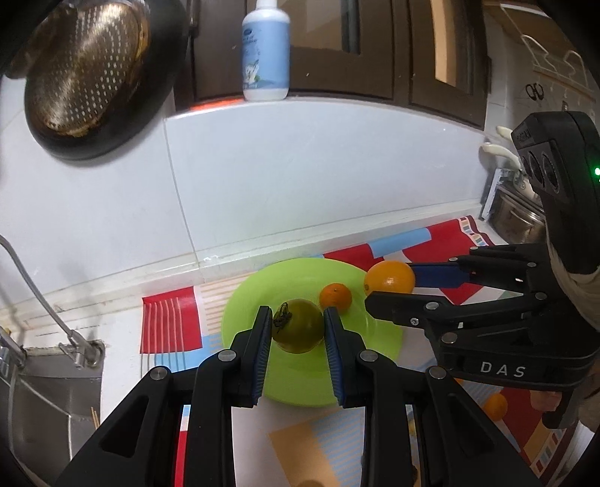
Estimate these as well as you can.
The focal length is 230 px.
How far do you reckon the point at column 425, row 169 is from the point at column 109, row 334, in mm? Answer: 617 millimeters
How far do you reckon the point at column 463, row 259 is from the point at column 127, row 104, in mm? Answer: 315 millimeters
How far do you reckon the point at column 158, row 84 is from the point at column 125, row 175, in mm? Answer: 116 millimeters
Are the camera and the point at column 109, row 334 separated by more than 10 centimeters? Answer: yes
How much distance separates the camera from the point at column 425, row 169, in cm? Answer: 36.8 centimeters
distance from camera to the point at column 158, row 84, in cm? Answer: 15.1 centimeters
